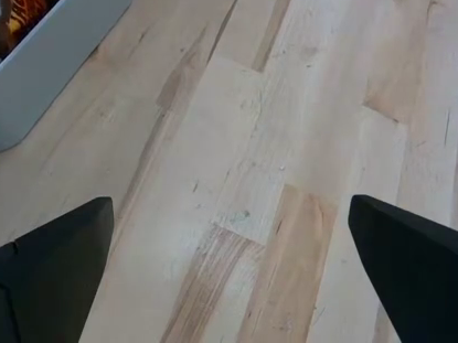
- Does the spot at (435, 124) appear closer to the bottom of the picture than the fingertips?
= no
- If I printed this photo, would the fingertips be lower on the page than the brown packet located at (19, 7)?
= yes
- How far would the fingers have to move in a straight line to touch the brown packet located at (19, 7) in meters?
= 0.157
